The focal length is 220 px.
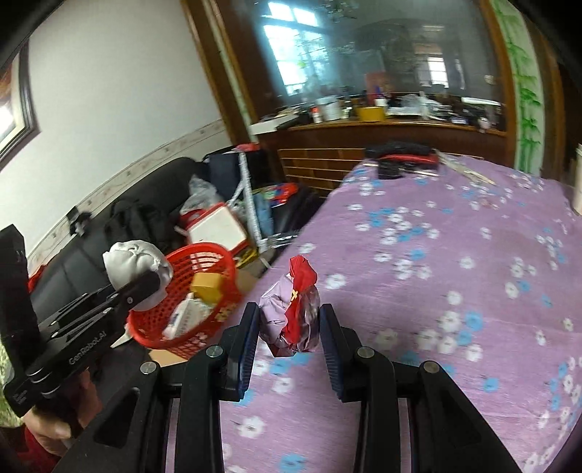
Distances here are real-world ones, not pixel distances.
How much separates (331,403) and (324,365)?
43 millimetres

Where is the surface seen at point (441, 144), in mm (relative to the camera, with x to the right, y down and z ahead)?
(544, -377, 581)

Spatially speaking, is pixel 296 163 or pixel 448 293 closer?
pixel 448 293

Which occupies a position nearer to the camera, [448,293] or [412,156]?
[448,293]

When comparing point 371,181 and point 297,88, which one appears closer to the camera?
point 371,181

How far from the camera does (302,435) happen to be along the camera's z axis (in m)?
0.153

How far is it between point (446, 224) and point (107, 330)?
1.443 feet

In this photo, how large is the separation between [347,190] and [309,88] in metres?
0.839

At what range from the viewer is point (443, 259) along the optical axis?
256 mm

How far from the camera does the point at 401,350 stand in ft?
0.626

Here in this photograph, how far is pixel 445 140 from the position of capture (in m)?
0.565

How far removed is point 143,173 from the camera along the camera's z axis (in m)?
1.106

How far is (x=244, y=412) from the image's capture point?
18.2cm

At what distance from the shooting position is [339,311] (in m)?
0.252

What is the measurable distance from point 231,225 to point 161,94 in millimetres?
1128

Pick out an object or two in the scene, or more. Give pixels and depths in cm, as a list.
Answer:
- basket (215,262): 39.4 cm
- wad (135,260): 15.4 cm
- purple flowered tablecloth (455,255): 25.4 cm

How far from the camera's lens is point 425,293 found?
0.757 feet

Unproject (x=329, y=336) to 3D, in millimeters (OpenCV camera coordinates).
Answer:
(18, 36, 89)
